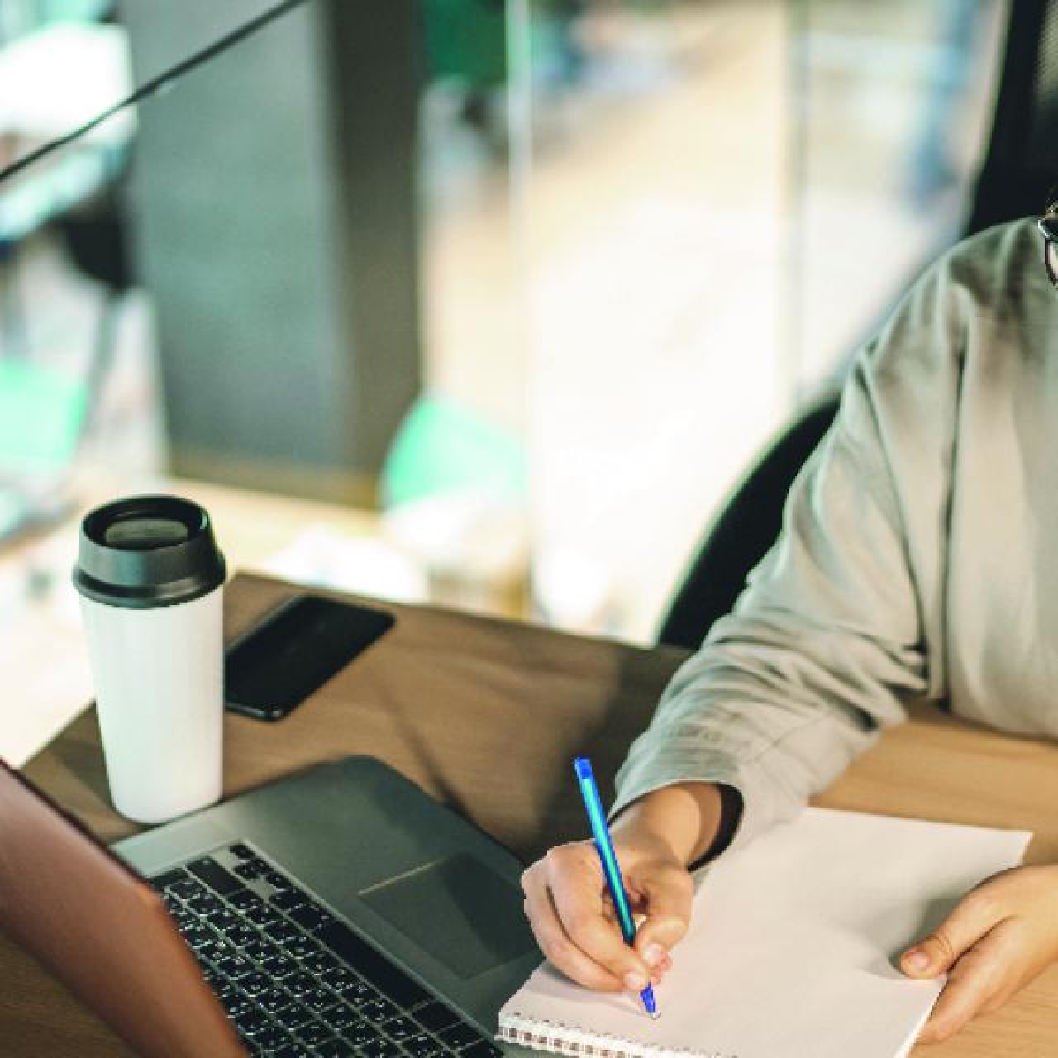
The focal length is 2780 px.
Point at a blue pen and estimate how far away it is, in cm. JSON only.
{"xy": [610, 863], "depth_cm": 138.1}
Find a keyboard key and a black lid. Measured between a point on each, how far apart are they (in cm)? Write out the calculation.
Keyboard key: at (372, 966), depth: about 138.8 cm
Black lid: at (147, 552), depth: about 143.6 cm
Difference across the image: about 23.7 cm
Depth difference = 143.6 - 138.8 = 4.8 cm
Distance = sqrt(difference across the image^2 + depth difference^2) = sqrt(23.7^2 + 4.8^2) = 24.2 cm
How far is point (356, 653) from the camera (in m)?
1.69
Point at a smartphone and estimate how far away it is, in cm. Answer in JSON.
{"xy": [296, 653], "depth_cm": 168.9}
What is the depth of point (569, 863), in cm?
139.9
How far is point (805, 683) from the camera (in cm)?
158.7
